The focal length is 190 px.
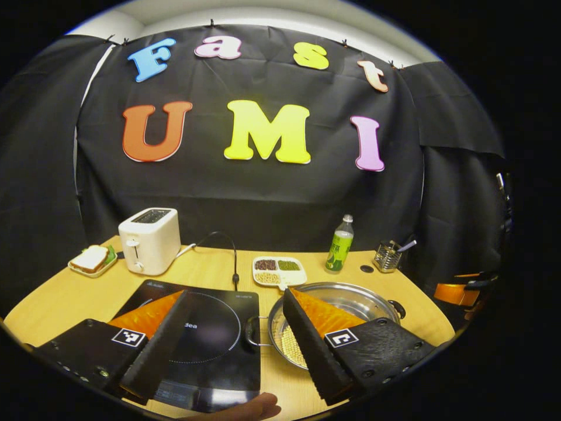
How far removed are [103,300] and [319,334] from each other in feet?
1.547

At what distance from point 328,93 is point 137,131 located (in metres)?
0.858

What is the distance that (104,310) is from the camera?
20.3cm

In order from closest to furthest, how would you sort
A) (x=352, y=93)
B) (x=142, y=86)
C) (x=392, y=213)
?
(x=142, y=86) → (x=352, y=93) → (x=392, y=213)

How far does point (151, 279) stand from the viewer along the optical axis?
13.78 inches

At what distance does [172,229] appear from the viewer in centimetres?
50.1

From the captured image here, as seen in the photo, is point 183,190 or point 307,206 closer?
point 183,190

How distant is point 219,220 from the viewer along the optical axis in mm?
713

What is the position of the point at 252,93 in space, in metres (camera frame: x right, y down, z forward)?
(-0.086, -0.541, 0.618)

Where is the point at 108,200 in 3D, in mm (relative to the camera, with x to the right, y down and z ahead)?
(-759, -59, 569)

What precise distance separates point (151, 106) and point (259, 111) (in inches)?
18.20

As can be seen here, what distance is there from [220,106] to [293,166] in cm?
40.7

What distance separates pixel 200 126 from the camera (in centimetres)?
60.9

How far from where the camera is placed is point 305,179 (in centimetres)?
74.9

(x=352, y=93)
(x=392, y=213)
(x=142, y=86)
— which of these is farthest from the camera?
(x=392, y=213)

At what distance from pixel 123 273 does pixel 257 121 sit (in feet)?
2.510

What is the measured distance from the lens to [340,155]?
0.752 meters

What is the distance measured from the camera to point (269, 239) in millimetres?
772

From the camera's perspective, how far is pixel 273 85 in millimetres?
624

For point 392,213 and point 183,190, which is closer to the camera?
point 183,190

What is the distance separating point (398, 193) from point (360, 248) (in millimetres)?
382

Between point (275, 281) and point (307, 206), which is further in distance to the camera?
point (307, 206)

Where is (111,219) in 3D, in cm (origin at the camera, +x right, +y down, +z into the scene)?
(-76.4, 4.5, 59.6)
